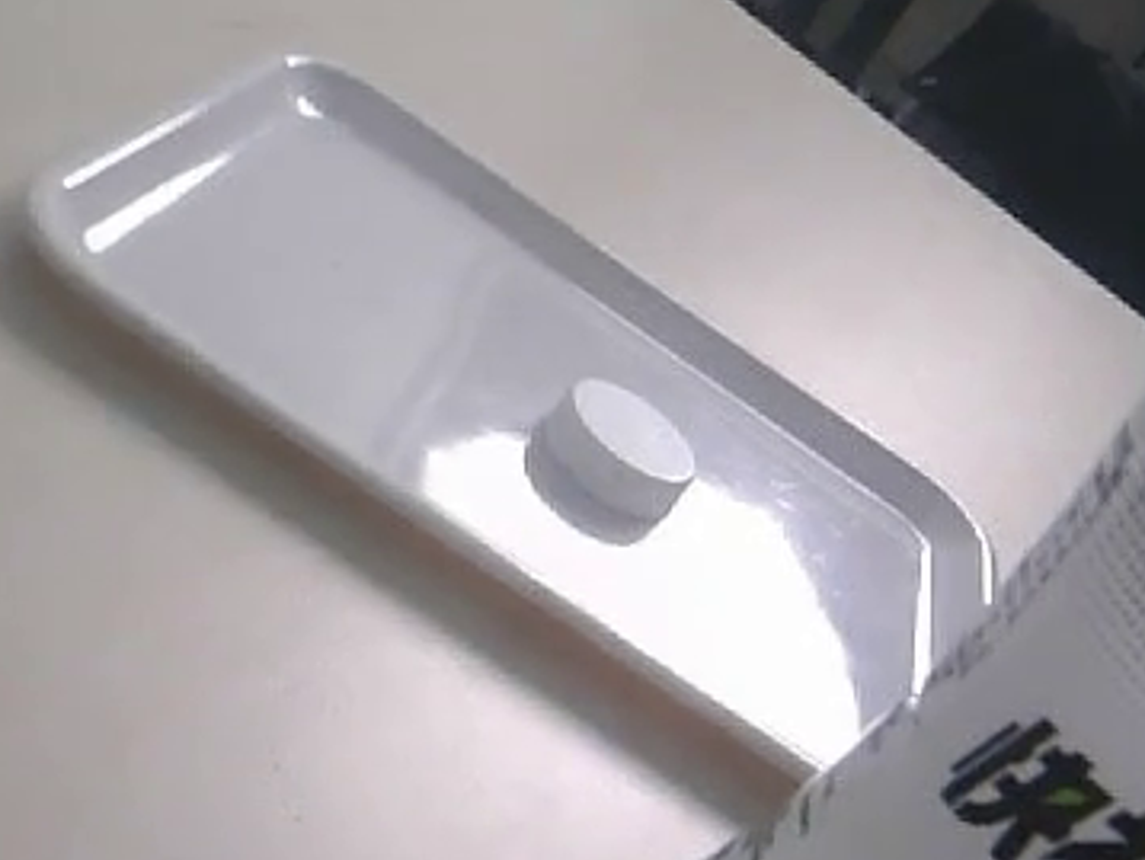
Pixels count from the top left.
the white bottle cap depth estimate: 0.384 m
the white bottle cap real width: 0.037 m
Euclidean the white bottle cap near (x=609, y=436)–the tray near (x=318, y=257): 0.090 m
